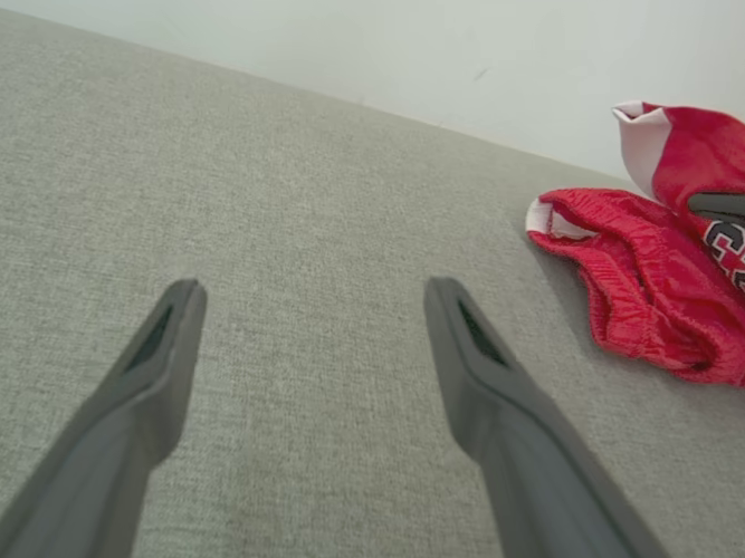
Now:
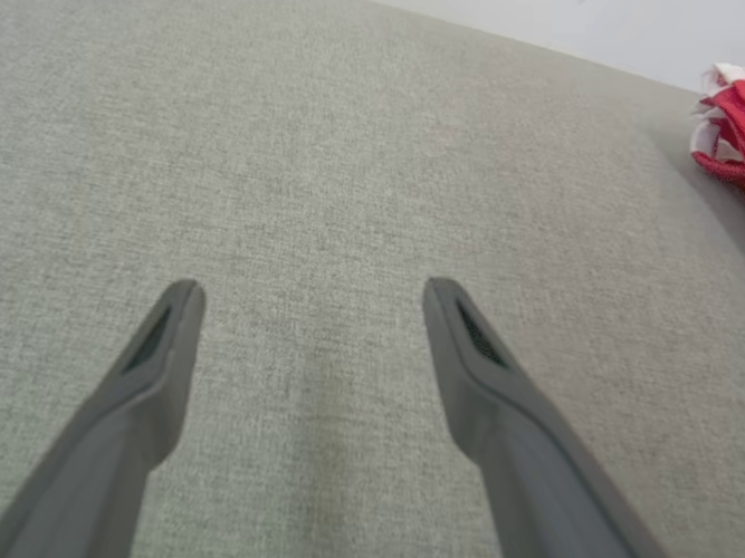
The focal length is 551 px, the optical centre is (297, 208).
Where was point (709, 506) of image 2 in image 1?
out of view
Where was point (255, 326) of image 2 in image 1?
hidden
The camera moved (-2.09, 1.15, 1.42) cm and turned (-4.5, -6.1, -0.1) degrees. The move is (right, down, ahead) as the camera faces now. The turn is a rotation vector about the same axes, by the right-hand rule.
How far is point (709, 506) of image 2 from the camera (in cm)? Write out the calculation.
Match in image 1: out of view, so can't triangulate
Depth ≈ 14.8 cm
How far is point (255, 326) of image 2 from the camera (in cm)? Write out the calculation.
Match in image 1: hidden, so can't triangulate
Depth ≈ 15.5 cm
